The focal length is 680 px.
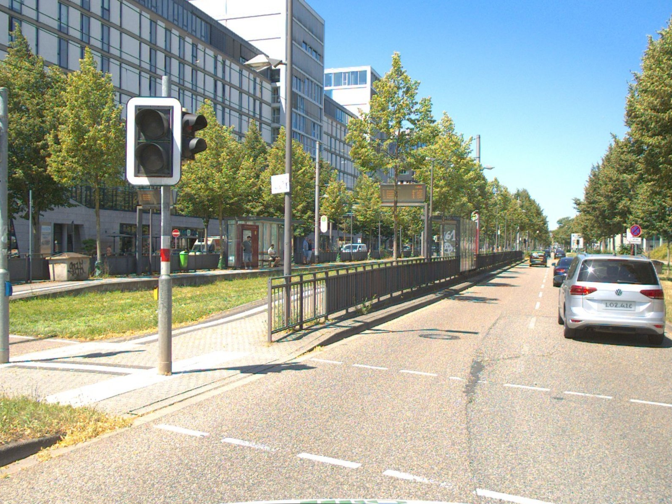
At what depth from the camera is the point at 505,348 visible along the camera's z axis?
11851 mm

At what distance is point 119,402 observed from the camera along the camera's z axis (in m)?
6.10

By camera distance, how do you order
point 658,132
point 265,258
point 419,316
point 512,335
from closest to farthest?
1. point 512,335
2. point 419,316
3. point 658,132
4. point 265,258

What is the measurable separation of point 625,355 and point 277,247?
30.6m

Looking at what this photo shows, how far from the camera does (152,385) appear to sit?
7.62 meters

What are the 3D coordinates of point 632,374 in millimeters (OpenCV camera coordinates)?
(4146, 1627, 9614)

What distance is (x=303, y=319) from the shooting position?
12.4 meters

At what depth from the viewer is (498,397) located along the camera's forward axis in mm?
7789

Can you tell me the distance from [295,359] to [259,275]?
22.7m

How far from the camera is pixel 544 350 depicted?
38.9 ft

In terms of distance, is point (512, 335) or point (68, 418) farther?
point (512, 335)

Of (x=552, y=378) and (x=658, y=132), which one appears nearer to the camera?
(x=552, y=378)

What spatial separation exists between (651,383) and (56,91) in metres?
35.3

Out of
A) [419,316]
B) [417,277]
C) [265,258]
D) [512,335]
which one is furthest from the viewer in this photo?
[265,258]

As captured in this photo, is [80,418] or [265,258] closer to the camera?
[80,418]

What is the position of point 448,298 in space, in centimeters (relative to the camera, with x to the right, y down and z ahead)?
(359, 143, 2183)

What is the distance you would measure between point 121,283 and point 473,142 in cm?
1683

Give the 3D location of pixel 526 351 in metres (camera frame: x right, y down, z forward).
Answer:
(3.16, 1.58, 11.38)

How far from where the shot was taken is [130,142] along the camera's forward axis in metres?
25.3

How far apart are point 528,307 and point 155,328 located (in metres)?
12.5

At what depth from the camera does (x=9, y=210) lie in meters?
41.3

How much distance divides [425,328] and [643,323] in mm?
4303

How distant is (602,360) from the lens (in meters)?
10.9
